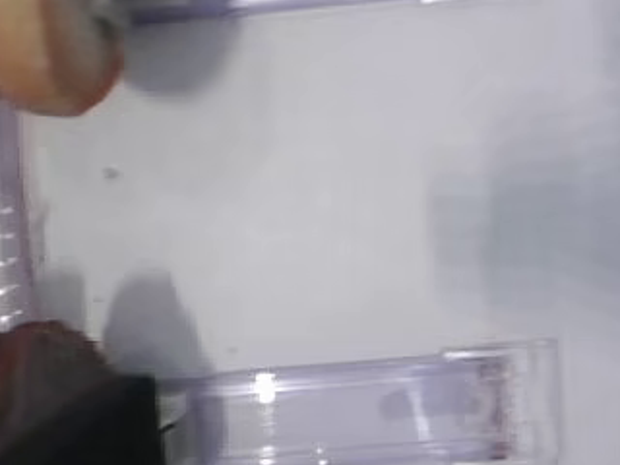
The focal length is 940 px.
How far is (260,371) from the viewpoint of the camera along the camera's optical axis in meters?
0.313

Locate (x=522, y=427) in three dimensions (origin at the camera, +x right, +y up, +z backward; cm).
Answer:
(6.8, -6.3, -29.9)

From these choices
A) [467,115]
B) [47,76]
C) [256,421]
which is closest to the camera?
[47,76]

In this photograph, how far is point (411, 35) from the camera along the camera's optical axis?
0.292m

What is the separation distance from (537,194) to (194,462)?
0.143 metres

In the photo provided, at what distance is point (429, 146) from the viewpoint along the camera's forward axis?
0.295m

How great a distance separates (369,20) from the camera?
29.4 cm

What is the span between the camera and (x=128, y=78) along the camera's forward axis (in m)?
0.311

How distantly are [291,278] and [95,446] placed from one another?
0.205 meters

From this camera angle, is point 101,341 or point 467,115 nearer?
point 467,115

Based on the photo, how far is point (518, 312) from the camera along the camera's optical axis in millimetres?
295

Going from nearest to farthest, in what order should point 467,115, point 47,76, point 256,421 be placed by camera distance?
1. point 47,76
2. point 467,115
3. point 256,421

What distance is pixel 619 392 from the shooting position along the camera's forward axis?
0.957ft

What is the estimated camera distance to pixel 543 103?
0.287 metres

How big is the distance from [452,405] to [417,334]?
26 mm

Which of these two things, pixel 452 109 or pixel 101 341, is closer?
pixel 452 109

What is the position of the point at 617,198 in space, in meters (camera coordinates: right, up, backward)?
(0.095, 0.011, -0.285)

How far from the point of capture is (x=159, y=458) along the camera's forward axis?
0.407 ft

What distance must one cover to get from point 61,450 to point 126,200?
0.723 ft

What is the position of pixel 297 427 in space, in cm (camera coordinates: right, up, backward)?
(-0.4, -6.4, -31.3)

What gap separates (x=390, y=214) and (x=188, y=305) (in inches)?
2.85

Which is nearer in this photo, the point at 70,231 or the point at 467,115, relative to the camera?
the point at 467,115

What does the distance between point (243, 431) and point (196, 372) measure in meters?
0.024
